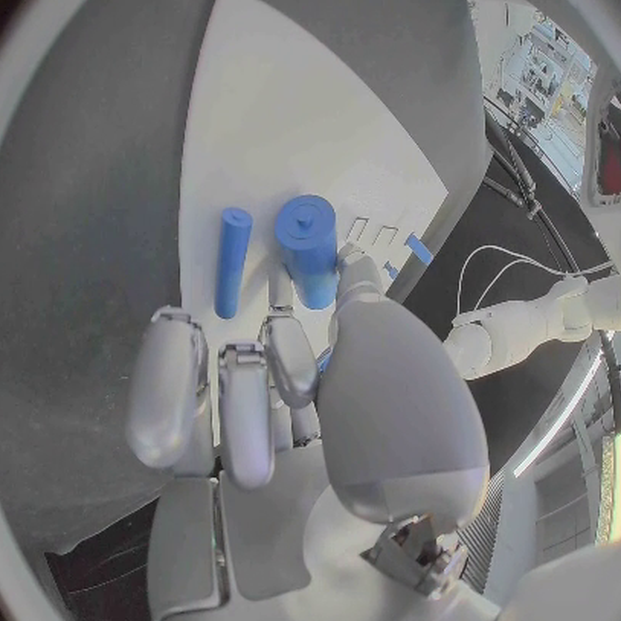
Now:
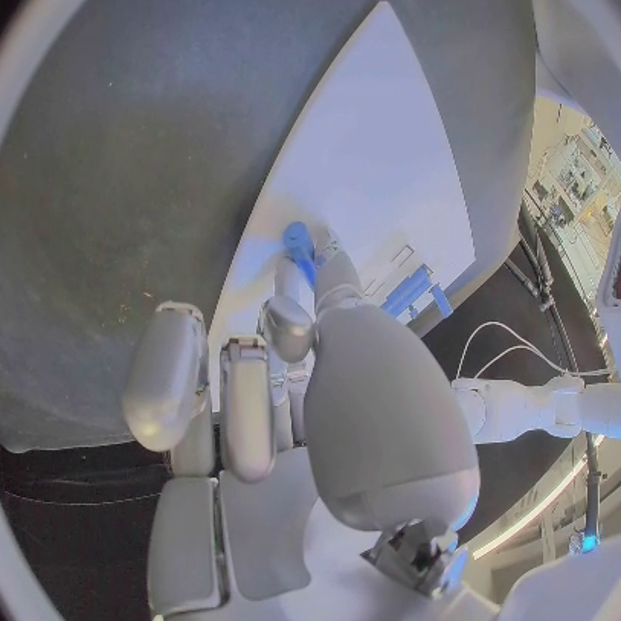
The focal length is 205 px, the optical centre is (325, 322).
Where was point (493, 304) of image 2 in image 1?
[480, 228]
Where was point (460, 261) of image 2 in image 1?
[431, 203]
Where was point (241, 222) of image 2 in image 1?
[175, 282]
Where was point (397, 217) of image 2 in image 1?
[337, 195]
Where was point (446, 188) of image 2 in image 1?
[386, 140]
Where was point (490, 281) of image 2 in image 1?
[471, 206]
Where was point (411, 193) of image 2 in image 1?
[344, 164]
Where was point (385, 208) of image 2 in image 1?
[318, 194]
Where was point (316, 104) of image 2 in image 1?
[193, 144]
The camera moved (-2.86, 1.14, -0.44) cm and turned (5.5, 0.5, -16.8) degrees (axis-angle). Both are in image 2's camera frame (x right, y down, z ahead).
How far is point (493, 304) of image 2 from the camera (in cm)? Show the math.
Same point in image 1: (480, 228)
Lens distortion: too large to triangulate
Depth by eye: about 59.3 cm
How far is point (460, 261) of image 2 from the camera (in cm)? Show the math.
Same point in image 1: (431, 203)
Lens distortion: too large to triangulate
Depth by eye: about 28.7 cm
